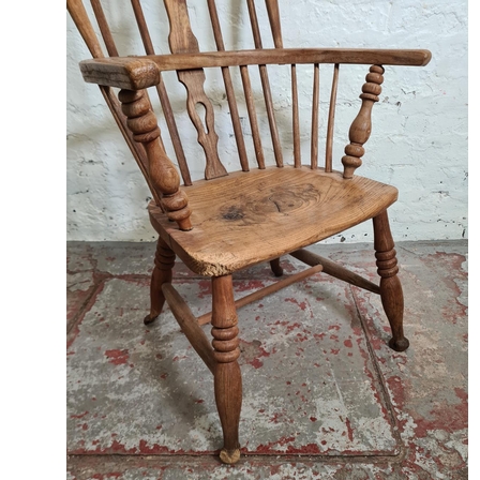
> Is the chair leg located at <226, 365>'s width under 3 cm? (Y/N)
N
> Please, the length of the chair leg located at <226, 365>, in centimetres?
36.0 cm
